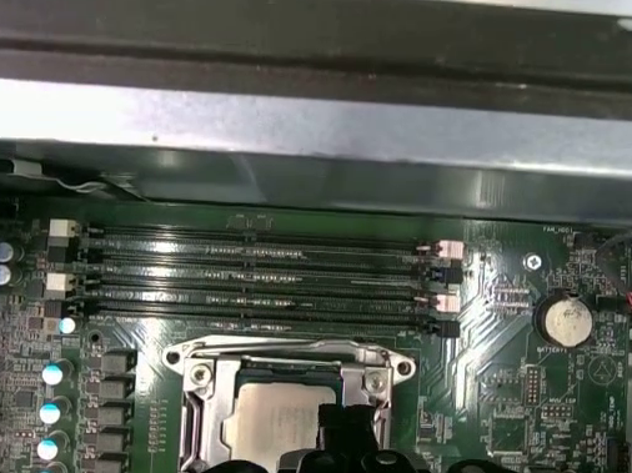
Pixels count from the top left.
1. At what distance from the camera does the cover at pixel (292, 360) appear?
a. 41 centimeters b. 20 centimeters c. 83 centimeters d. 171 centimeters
b. 20 centimeters
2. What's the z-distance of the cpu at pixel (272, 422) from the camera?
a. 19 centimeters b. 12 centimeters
a. 19 centimeters
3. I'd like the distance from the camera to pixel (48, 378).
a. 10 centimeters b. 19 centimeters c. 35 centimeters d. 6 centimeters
b. 19 centimeters
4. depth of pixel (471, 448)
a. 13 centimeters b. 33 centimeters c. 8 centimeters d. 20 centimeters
d. 20 centimeters
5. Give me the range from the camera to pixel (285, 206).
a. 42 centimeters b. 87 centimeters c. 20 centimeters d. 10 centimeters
c. 20 centimeters
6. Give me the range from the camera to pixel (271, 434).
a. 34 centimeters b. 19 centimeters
b. 19 centimeters
